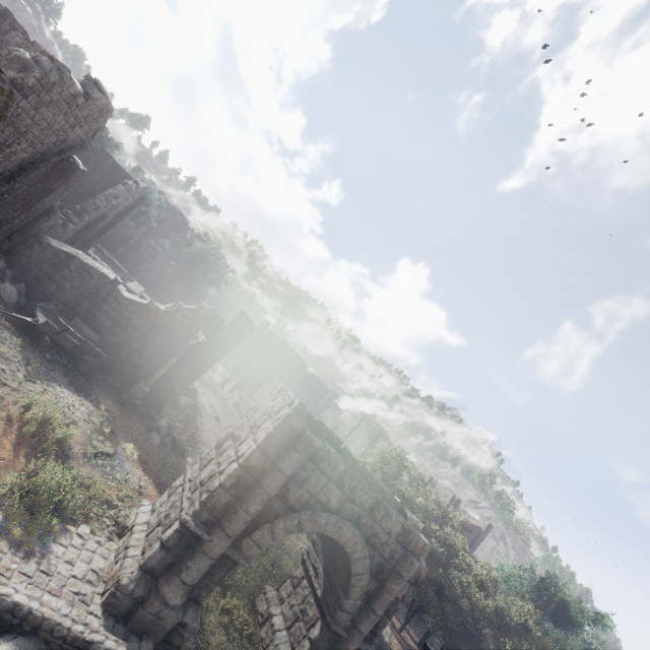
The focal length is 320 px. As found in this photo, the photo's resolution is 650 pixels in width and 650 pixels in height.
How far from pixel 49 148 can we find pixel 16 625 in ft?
41.9

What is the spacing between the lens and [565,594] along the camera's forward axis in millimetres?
26094

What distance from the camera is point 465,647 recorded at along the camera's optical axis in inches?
697

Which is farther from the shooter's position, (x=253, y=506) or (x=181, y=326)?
(x=181, y=326)

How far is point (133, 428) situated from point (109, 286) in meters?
6.82

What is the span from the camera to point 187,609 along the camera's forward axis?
794cm

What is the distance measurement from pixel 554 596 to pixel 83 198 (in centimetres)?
4697

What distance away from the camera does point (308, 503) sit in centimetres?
894

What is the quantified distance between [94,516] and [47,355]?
6692 millimetres

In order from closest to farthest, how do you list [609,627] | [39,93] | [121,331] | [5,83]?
1. [5,83]
2. [39,93]
3. [121,331]
4. [609,627]

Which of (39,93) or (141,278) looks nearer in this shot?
(39,93)

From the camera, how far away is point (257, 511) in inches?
323

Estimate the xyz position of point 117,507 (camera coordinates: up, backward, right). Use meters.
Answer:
(-5.36, -9.56, -6.11)

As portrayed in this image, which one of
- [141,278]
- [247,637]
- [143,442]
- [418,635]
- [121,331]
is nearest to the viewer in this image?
[247,637]

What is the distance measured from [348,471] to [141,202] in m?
23.9

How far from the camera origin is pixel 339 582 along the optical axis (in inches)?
396

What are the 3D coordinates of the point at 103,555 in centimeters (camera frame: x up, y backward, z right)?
(-575, -812, -555)

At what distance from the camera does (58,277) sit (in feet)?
48.4

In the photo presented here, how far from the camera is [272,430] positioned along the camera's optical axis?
8.42 m

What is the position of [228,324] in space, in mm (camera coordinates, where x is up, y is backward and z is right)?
(28, -17875, -5335)

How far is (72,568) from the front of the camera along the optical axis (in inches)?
285

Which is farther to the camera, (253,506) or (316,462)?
(316,462)

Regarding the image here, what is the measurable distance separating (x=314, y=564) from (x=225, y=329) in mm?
11575
